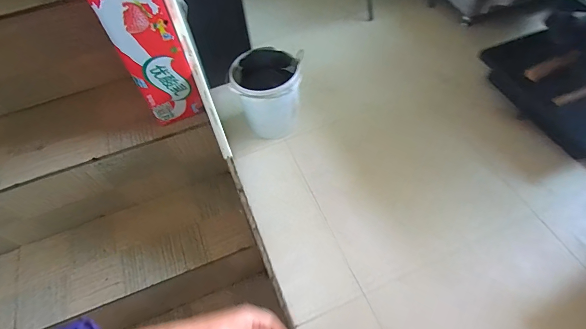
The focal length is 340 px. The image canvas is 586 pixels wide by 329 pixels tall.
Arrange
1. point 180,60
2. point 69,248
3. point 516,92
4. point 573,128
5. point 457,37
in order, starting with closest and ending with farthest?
point 180,60 → point 69,248 → point 573,128 → point 516,92 → point 457,37

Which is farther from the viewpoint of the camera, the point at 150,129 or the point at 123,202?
the point at 123,202

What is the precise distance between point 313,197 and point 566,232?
3.387ft

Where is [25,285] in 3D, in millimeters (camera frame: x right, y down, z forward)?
(-682, 307, 880)

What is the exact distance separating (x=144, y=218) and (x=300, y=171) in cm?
74.1

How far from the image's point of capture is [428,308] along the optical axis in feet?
3.87

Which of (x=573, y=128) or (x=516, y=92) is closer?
(x=573, y=128)

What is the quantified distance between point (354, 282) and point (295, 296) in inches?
9.02

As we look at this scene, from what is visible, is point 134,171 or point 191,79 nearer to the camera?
point 191,79

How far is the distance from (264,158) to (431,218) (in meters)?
0.80

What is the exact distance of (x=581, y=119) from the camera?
1501 millimetres

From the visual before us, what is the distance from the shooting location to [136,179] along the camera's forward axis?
90.8cm

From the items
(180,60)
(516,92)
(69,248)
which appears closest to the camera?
(180,60)

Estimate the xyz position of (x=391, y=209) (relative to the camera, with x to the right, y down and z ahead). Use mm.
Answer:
(444, 204, 1540)

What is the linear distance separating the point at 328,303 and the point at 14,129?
43.92 inches

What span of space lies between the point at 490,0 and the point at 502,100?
0.76 m

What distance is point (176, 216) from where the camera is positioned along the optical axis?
104.5 cm

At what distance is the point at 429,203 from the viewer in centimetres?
154.3

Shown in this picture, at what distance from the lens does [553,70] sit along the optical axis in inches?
61.32

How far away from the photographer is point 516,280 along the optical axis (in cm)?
123.4

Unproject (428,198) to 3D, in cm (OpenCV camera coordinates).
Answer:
(62.2, 15.4, 156.2)

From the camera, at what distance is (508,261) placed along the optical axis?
1.29 m

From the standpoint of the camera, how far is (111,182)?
89.2 centimetres
